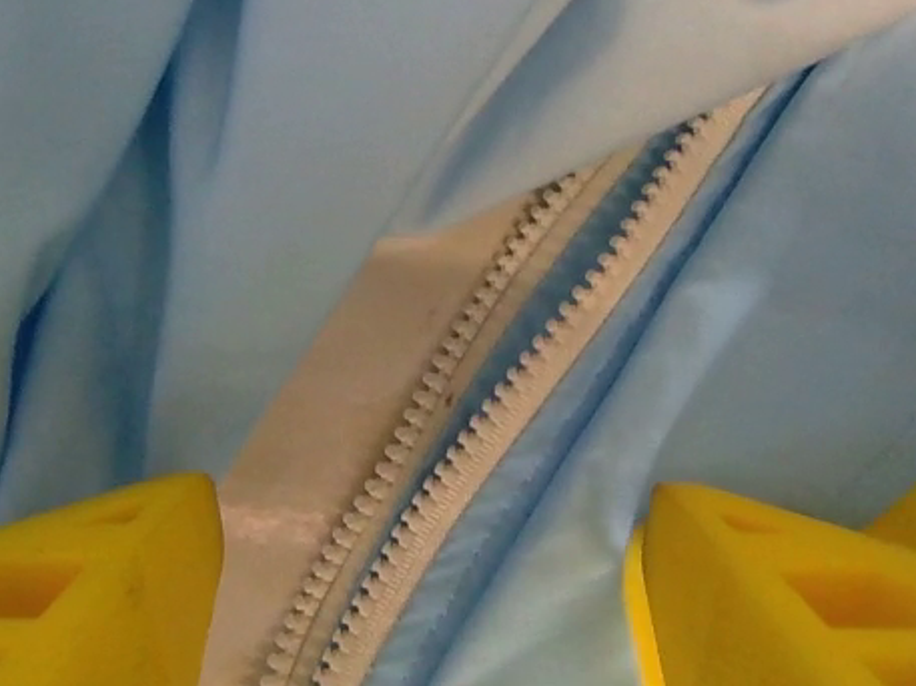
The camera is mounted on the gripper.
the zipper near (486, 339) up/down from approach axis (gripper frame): Up 1 cm.
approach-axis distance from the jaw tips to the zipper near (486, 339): 2 cm.
